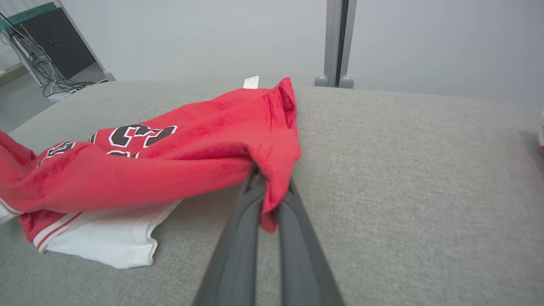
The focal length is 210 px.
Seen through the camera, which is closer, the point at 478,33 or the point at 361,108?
the point at 361,108

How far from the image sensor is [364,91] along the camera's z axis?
0.332 m

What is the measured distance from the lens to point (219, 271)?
0.056 metres

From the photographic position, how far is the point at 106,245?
0.180 m

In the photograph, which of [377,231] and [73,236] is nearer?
[377,231]

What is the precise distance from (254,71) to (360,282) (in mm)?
650

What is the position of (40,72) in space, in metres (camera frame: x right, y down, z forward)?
(-1.929, -0.662, 1.635)

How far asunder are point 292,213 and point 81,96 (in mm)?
612

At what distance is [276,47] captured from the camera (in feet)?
1.972

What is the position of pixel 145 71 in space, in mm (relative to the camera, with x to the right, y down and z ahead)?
(-525, -335, 866)

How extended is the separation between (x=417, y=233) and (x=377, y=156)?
82 mm

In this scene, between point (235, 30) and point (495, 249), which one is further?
point (235, 30)

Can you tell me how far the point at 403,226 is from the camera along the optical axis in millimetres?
162

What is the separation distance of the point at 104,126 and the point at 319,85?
1.732ft

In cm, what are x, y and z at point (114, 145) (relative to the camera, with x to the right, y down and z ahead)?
(-18.0, -0.7, 23.7)

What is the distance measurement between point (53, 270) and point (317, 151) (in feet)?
0.908

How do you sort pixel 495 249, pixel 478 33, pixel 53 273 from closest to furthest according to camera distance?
1. pixel 495 249
2. pixel 53 273
3. pixel 478 33

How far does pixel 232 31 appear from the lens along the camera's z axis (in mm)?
615

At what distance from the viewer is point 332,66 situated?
0.588m

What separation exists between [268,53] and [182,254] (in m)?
0.592

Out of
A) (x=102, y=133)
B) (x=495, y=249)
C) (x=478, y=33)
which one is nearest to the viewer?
(x=495, y=249)

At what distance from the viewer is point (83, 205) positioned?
0.161 meters

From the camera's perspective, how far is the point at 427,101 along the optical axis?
28.6 cm
